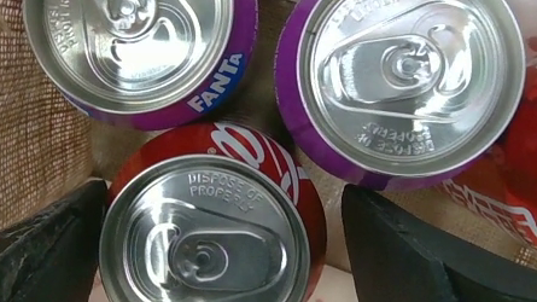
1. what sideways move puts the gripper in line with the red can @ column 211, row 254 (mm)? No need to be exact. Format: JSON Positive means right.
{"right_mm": -2}
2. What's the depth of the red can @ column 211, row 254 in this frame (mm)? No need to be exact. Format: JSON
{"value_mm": 105}
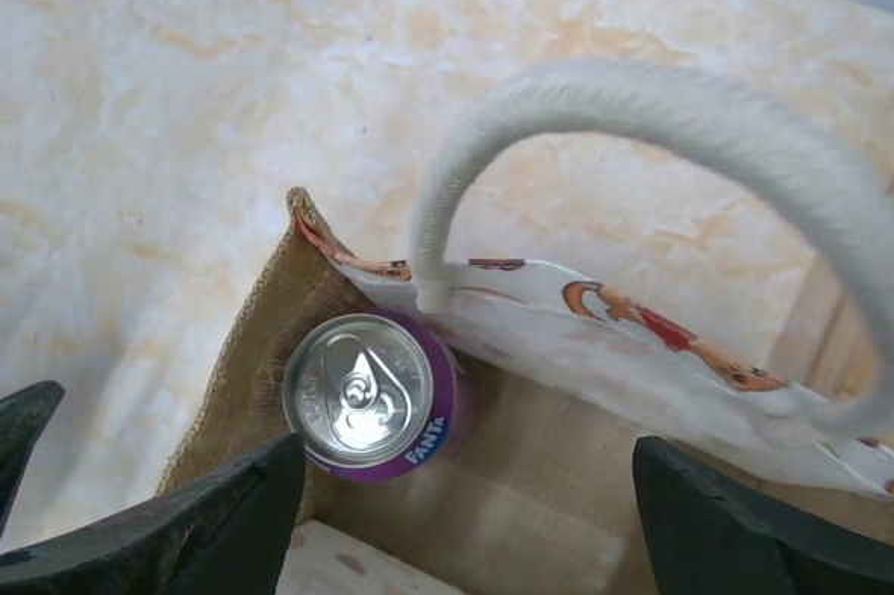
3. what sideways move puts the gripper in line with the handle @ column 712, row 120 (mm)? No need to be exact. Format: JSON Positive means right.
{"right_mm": 31}
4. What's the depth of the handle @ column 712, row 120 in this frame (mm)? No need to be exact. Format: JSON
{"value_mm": 70}
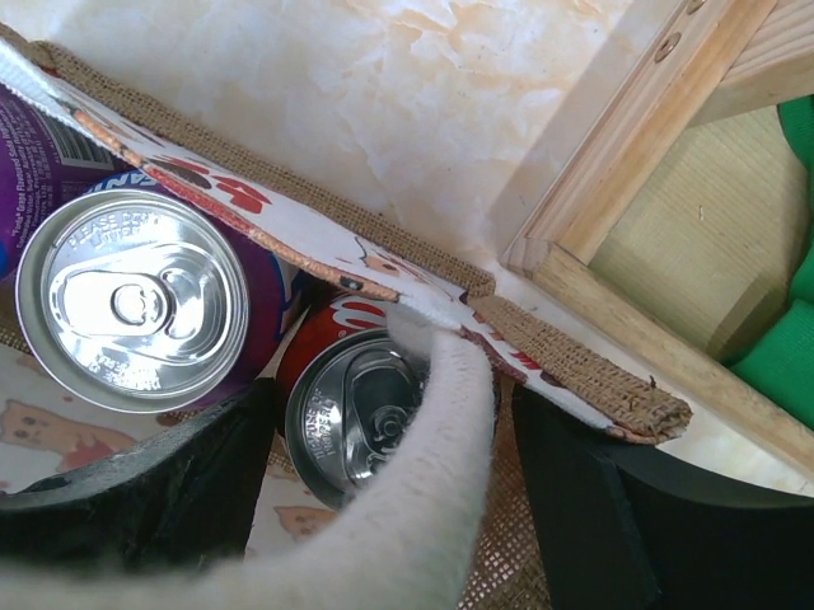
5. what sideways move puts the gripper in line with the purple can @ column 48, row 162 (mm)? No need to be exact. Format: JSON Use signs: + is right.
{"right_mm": -93}
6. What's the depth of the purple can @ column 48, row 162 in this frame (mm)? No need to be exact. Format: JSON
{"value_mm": 134}
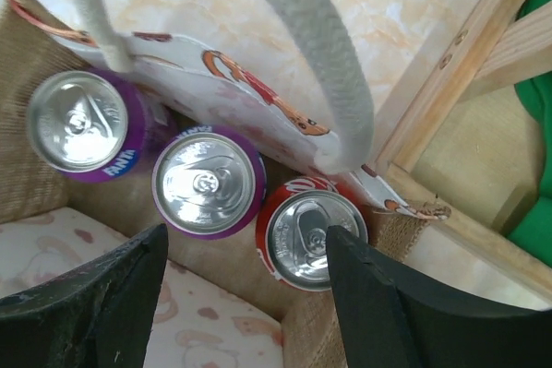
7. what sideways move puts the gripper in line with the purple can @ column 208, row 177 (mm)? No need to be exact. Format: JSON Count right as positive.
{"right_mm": -21}
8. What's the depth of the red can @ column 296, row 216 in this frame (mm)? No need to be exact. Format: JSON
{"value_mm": 191}
